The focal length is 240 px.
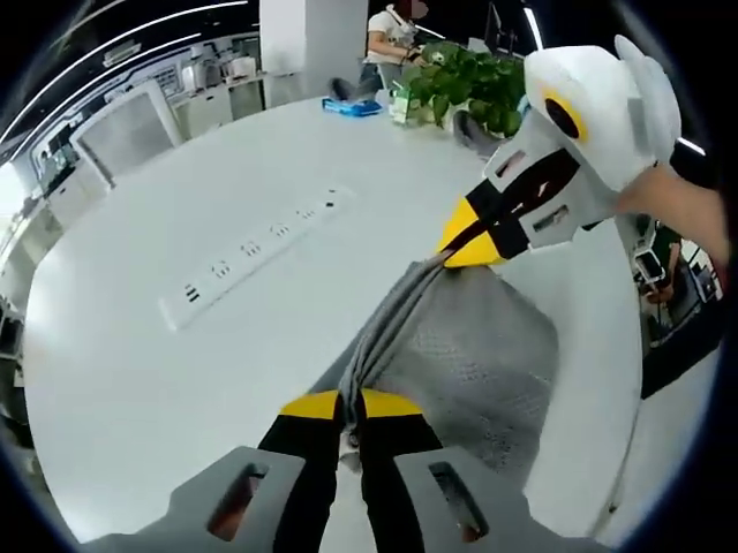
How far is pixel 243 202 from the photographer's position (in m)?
0.306

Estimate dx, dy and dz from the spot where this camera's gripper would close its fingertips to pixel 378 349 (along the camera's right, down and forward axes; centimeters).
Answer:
(1.4, -1.1, 1.0)

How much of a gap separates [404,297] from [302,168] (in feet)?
1.019

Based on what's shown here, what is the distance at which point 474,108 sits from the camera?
0.422 m

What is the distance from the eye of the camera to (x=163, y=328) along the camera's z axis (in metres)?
0.185

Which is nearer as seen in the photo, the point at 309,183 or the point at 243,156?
the point at 309,183

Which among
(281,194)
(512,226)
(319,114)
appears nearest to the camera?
(512,226)

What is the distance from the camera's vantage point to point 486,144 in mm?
457

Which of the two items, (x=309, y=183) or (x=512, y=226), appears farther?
(x=309, y=183)

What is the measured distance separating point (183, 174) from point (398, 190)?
1.400 feet

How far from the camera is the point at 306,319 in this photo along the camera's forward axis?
207mm

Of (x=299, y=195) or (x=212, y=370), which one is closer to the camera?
(x=212, y=370)

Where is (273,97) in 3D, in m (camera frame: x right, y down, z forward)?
(-1.167, -2.510, 2.509)

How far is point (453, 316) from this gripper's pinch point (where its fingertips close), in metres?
0.080

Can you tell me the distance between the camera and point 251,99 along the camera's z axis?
269.4 cm

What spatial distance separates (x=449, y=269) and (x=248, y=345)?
0.175 meters

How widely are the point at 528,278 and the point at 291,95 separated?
129.30 inches

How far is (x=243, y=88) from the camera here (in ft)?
8.188

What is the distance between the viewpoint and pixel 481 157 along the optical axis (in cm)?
46.6

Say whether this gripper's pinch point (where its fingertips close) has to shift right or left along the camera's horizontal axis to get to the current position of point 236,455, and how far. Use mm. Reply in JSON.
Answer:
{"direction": "left", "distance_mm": 32}

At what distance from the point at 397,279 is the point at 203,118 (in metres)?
2.525

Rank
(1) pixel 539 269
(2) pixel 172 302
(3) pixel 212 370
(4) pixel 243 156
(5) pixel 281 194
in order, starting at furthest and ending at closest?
1. (4) pixel 243 156
2. (5) pixel 281 194
3. (1) pixel 539 269
4. (2) pixel 172 302
5. (3) pixel 212 370

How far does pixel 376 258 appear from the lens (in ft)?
0.831

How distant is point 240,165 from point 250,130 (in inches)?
9.03

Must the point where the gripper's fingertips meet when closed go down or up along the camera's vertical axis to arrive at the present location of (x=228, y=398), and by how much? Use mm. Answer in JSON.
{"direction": "down", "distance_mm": 43}

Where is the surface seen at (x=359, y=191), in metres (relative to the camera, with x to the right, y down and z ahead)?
(0.000, -0.124, 0.328)

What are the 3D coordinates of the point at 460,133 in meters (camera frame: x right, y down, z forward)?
(0.249, -0.360, 0.481)
